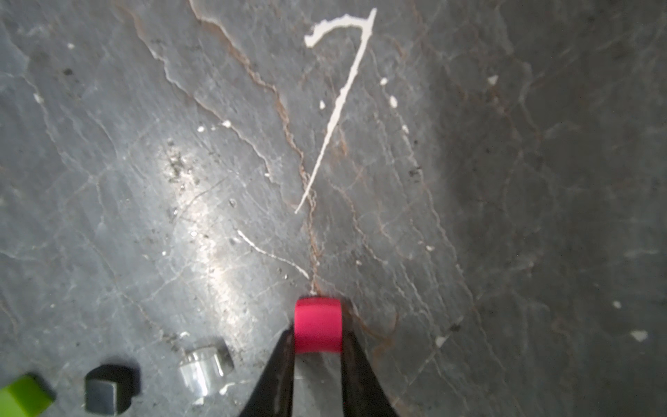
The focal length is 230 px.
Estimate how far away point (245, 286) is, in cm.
9.4
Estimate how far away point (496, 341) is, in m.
0.095
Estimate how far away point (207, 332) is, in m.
0.098
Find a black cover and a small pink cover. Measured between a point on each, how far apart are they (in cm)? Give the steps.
Black cover: at (108, 391), depth ≈ 9.5 cm
Small pink cover: at (316, 325), depth ≈ 8.8 cm
Difference in the image plane ≈ 8.9 cm
Depth difference = 9.5 - 8.8 = 0.7 cm
Straight-line distance = √(difference in the image plane² + depth difference²) = √(8.9² + 0.7²) = 8.9 cm
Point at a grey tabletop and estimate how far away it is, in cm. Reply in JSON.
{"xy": [145, 181], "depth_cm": 8.9}
